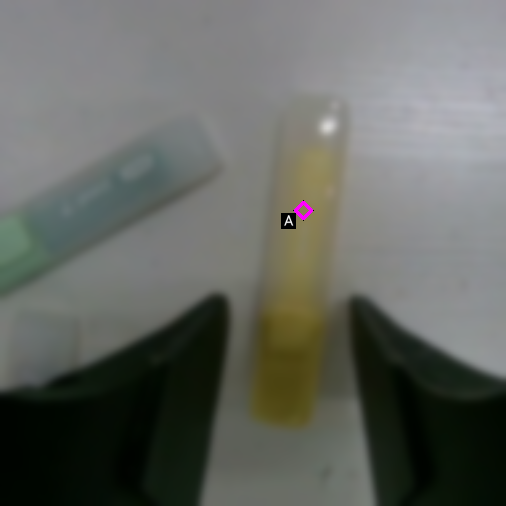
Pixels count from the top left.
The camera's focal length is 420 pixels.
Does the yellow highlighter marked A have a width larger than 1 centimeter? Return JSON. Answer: {"value": true}
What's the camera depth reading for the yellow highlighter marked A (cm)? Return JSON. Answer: {"value_cm": 14.4}
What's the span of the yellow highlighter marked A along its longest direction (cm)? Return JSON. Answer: {"value_cm": 12.1}
